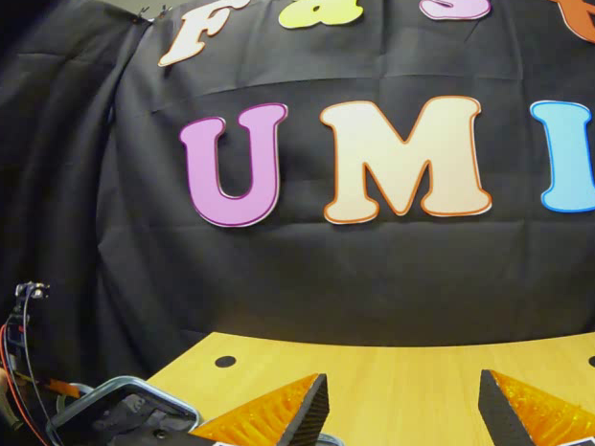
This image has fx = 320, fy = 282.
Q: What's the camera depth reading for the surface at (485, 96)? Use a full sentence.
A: The camera is separated from the surface at (485, 96) by 55.7 cm.
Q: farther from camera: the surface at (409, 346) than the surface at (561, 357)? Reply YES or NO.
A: YES
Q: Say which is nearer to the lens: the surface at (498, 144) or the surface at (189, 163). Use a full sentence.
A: From the camera's viewpoint, the closer of the surface at (498, 144) and the surface at (189, 163) is the surface at (498, 144).
